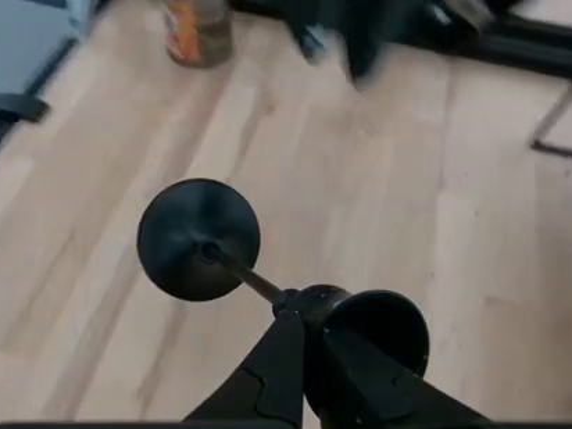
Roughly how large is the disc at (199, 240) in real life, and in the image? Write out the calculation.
Physical span ~ 5.0 cm
Opposite edges: (138, 240), (260, 240)
Span in pixels = 260 - 138 = 122 px
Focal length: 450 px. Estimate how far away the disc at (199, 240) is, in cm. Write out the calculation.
Distance from the camera = focal length * physical span / span in pixels = 450 * 5.0 / 122 = 18.4 cm
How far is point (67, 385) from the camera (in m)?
0.327
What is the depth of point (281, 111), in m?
0.476
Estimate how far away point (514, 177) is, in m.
0.442
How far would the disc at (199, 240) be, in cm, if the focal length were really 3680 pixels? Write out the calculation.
Distance from the camera = focal length * physical span / span in pixels = 3680 * 5.0 / 122 = 150.8 cm
